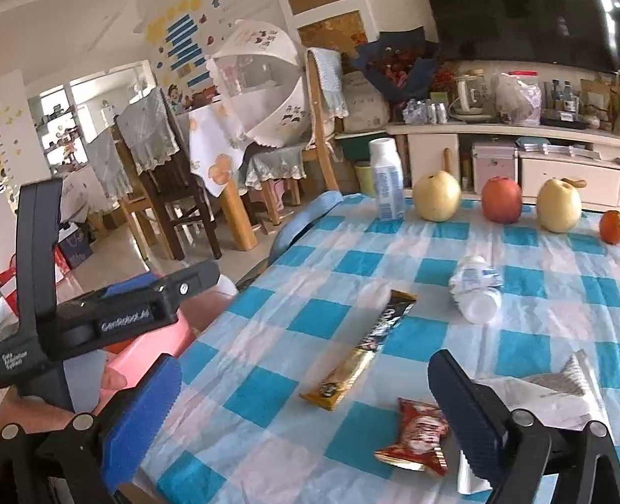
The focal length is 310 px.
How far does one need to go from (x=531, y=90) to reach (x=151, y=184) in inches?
77.04

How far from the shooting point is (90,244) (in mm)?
2895

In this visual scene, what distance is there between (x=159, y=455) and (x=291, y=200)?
188.3 centimetres

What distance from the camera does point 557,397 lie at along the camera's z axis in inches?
5.91

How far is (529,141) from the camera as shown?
42.79 inches

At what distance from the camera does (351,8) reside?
1.323 metres

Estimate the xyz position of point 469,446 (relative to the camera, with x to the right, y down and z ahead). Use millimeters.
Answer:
(47, 56, 68)

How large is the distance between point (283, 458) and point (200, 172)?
51.40 inches

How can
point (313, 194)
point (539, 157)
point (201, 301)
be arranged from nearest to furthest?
point (201, 301)
point (539, 157)
point (313, 194)

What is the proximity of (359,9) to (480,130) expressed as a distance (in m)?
0.959

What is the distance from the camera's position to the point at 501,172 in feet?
3.804

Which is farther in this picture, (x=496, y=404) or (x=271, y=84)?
(x=271, y=84)

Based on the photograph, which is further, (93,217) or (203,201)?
(93,217)

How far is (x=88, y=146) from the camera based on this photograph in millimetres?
1454

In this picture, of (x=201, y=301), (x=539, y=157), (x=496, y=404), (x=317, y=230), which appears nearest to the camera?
(x=496, y=404)

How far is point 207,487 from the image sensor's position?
18.2cm

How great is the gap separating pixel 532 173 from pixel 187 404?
150.0cm

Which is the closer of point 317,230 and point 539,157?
point 317,230

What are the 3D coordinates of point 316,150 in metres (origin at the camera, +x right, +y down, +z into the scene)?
(0.034, -0.505, 1.468)

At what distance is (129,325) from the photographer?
0.133m

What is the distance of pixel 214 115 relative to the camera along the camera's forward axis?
128.0 centimetres

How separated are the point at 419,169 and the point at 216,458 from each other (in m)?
1.468

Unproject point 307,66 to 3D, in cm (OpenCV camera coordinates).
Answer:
(-1.1, -85.8, 123.5)
